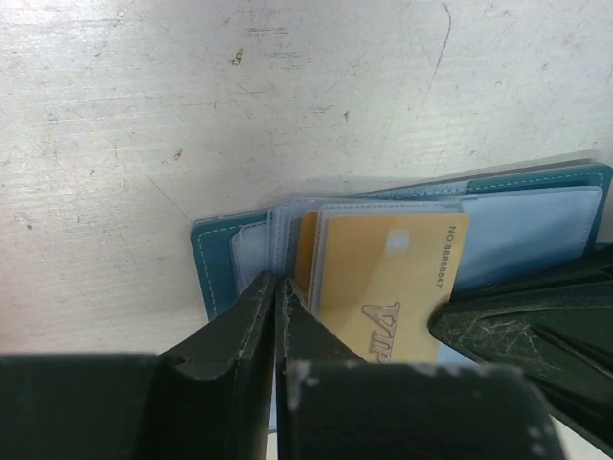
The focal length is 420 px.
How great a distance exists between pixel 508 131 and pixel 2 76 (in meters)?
0.161

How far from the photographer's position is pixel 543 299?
0.487 ft

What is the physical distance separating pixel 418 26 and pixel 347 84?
27mm

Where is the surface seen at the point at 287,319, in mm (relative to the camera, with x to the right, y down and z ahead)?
(-4, 21, 97)

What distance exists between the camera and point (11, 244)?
127mm

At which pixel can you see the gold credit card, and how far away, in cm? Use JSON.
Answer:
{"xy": [384, 283], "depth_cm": 15.4}

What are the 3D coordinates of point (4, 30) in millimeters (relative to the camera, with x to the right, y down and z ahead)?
(-77, -51, 102)

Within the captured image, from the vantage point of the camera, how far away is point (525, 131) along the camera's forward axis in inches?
6.09

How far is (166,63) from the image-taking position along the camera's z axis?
11.5 centimetres

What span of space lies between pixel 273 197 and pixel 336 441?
0.383 feet

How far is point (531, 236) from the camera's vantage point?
0.549 ft

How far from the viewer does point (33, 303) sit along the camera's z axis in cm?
13.8

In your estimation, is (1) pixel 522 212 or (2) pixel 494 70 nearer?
(2) pixel 494 70

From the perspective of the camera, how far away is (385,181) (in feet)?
0.491

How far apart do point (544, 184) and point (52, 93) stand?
171mm

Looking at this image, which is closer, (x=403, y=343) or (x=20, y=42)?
(x=20, y=42)

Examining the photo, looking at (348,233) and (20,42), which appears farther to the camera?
(348,233)

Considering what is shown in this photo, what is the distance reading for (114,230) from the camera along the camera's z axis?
133mm
